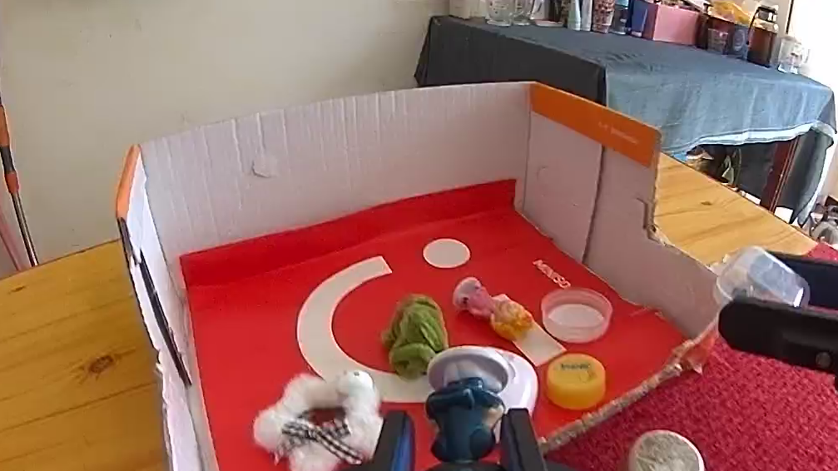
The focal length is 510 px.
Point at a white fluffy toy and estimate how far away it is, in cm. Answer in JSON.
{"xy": [319, 426], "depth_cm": 20.7}
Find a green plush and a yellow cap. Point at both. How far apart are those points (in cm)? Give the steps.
Green plush: pixel (416, 334), depth ≈ 24.9 cm
Yellow cap: pixel (577, 382), depth ≈ 23.8 cm
Difference in the image plane ≈ 8.0 cm
Depth difference = 24.9 - 23.8 = 1.1 cm
Straight-line distance = √(difference in the image plane² + depth difference²) = √(8.0² + 1.1²) = 8.1 cm
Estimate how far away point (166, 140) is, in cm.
25.2
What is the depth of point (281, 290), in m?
0.314
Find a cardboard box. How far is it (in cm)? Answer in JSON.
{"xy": [331, 135], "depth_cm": 31.0}
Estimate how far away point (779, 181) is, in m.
1.467
